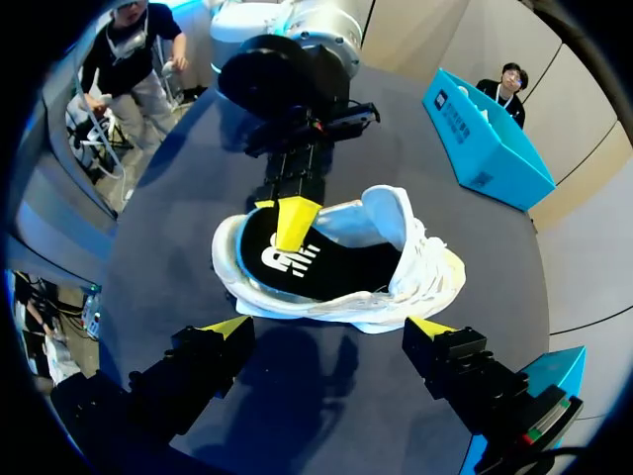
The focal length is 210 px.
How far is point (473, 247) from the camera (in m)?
0.312
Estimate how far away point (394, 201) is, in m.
0.120
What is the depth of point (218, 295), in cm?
22.3
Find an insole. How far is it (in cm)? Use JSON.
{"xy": [326, 271], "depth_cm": 16.6}
